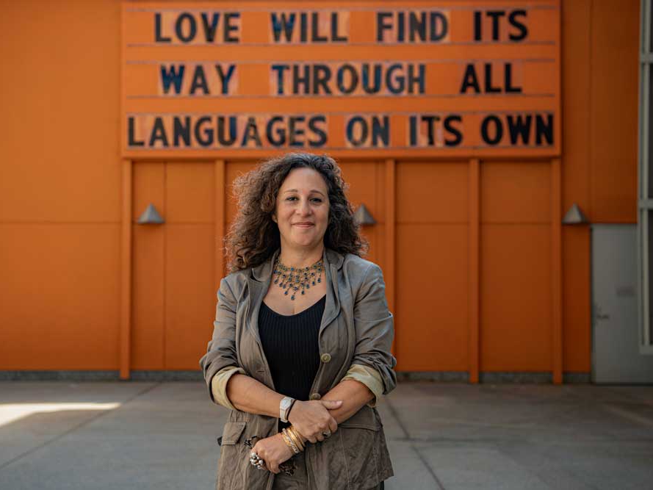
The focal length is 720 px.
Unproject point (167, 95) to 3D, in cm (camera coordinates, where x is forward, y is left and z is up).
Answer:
(1161, 256, 241)

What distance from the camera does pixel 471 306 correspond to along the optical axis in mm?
11507

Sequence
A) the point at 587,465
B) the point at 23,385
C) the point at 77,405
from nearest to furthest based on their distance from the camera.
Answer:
the point at 587,465 → the point at 77,405 → the point at 23,385

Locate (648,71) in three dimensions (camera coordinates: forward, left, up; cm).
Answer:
(992, -440, 237)

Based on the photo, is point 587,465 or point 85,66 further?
point 85,66

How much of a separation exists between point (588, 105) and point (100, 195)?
8.00 m

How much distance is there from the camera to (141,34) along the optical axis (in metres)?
11.6

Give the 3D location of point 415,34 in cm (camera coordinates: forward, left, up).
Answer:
(1161, -143, 338)

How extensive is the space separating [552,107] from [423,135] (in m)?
2.08

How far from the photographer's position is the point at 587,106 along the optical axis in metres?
11.6

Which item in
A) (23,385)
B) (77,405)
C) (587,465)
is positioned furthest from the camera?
(23,385)

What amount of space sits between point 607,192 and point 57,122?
353 inches

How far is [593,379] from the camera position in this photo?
11.4m

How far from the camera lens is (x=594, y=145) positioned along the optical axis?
11.6 m

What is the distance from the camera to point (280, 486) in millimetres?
2434

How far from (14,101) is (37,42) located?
3.38 feet

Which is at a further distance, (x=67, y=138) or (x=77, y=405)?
(x=67, y=138)

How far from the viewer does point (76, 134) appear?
38.4ft

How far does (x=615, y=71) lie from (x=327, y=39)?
4664mm

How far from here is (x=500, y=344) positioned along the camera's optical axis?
11544 millimetres

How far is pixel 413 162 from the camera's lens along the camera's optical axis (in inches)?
462

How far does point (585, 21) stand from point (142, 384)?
9098 millimetres

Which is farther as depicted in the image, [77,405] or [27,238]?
[27,238]
